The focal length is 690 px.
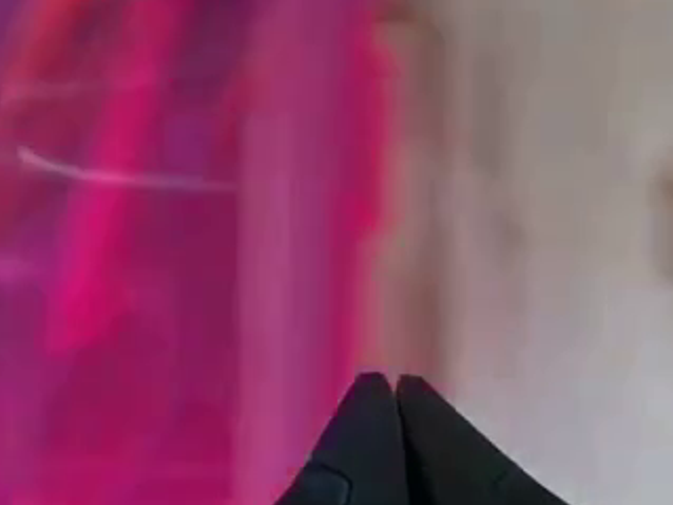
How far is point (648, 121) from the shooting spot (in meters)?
0.197

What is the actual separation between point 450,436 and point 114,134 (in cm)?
14.1

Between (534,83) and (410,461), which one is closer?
(410,461)

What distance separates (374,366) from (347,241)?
0.035 meters

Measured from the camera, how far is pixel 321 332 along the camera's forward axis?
7.20 inches

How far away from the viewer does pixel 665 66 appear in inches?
7.85

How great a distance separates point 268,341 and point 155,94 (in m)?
0.074

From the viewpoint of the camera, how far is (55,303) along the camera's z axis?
182mm

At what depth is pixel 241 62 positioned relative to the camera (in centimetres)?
19.2

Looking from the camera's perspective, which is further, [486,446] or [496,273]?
[496,273]

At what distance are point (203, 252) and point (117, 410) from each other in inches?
1.88

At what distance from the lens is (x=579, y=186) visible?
19.5 cm

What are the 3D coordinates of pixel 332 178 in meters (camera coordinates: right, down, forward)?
(-0.001, -0.020, 0.188)

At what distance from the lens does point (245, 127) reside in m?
0.189

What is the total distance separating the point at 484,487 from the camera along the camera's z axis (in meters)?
0.068

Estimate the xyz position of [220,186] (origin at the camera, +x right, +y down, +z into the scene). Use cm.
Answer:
(-3.1, -1.7, 18.7)

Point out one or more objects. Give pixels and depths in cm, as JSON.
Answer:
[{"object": "pink box wall", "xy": [298, 227], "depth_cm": 18.6}]
